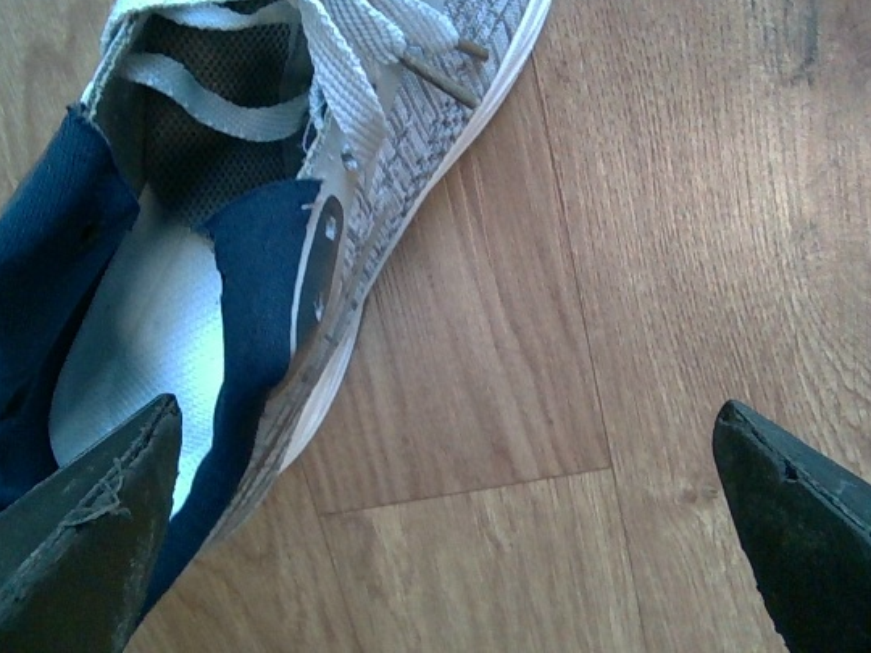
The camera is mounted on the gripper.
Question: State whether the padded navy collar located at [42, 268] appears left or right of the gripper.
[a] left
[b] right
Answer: [a]

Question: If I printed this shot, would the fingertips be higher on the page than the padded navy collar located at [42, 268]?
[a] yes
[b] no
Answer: [b]

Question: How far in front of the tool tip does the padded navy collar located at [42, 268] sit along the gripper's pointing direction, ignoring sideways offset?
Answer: 1.9 centimeters

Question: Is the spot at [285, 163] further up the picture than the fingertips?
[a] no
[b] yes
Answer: [b]

